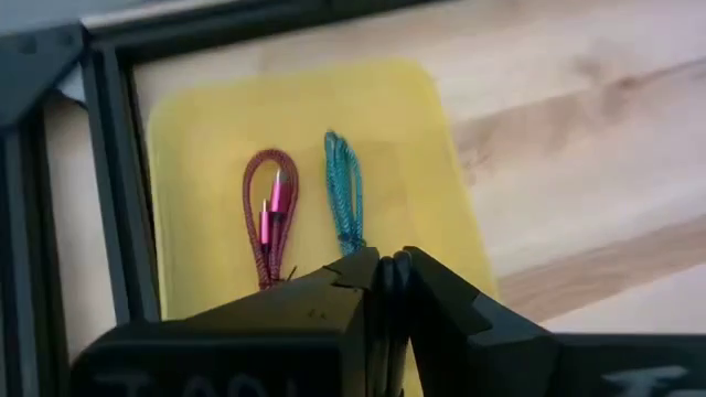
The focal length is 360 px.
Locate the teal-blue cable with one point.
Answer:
(344,193)

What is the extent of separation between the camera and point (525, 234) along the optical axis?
0.222 metres

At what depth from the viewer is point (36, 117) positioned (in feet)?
0.698

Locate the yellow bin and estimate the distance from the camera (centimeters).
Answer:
(442,199), 22.5 centimeters

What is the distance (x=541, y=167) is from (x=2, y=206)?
314 mm

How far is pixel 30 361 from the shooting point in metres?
0.170

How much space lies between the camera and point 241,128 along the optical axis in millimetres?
228

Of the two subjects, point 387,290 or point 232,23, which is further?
point 232,23

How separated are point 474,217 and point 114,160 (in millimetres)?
216

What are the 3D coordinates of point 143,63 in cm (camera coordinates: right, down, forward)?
(-14.1, -9.2, 23.5)

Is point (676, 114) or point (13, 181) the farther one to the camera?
point (676, 114)

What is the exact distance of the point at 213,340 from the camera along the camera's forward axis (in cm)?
3.6

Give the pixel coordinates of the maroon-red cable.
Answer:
(268,215)

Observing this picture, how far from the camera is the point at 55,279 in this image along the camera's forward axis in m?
0.192

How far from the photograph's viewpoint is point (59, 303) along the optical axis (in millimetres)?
189

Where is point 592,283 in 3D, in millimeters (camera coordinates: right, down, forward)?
(145, 50, 217)

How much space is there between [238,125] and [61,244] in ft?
0.397

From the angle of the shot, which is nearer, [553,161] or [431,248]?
[431,248]

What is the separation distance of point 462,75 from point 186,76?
18.8 cm

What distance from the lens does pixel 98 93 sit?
0.686 feet
